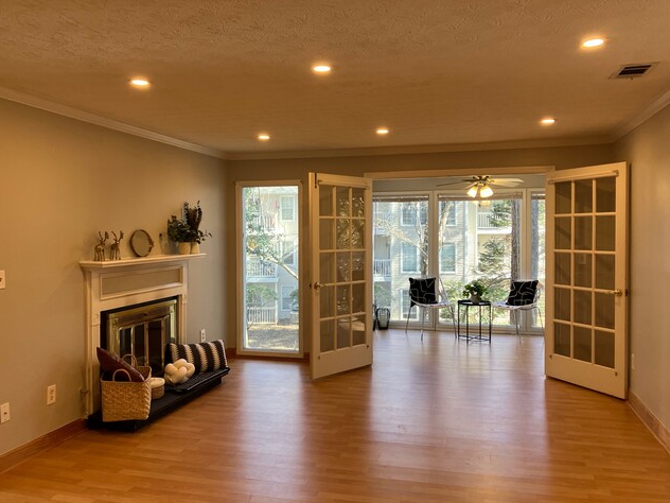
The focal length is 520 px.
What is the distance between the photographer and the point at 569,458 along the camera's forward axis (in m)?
3.33

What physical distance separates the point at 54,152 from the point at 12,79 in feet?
2.29

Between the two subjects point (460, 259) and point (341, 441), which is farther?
point (460, 259)

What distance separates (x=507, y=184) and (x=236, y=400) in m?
4.17

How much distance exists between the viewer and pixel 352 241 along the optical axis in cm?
549

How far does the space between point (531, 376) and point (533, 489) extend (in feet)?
8.36

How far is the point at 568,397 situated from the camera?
4.57 m

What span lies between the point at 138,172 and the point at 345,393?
2.68 meters

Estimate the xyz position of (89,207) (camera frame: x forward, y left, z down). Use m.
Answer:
(3.95, 1.86, -0.33)

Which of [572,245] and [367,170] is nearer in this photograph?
[572,245]

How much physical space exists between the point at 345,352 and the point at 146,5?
402 cm

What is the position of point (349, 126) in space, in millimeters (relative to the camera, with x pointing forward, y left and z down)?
(4504, -124, -1076)

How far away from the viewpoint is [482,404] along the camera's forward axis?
14.5 feet

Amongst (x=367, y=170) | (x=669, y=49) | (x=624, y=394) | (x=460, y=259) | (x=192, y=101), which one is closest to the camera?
(x=669, y=49)

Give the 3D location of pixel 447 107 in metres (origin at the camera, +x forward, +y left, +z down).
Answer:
(3.81, -0.82, -1.05)

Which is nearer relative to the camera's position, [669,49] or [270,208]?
[669,49]

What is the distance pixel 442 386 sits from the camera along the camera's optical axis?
495cm

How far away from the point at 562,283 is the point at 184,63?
3951mm

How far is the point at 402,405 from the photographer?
4.38 m

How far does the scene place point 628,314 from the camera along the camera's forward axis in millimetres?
4438

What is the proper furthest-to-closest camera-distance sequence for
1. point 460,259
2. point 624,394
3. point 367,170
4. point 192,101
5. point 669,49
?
point 460,259 → point 367,170 → point 624,394 → point 192,101 → point 669,49

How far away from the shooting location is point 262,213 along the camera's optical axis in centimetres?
617

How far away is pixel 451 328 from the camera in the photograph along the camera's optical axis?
315 inches
